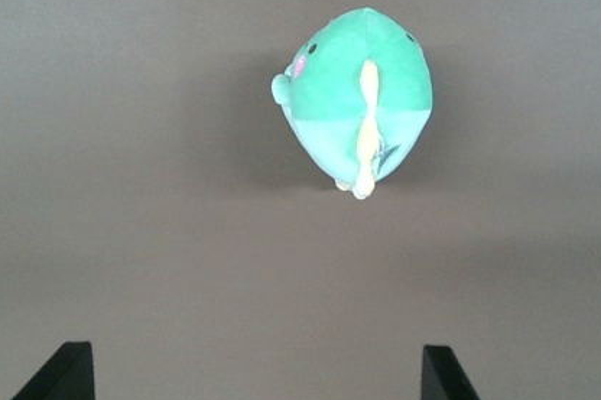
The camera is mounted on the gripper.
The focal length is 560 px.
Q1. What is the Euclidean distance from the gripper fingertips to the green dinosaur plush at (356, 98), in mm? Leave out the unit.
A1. 235

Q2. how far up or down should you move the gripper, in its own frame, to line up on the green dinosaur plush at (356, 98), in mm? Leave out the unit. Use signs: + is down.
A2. -72

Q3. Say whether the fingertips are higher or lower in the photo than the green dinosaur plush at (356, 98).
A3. lower

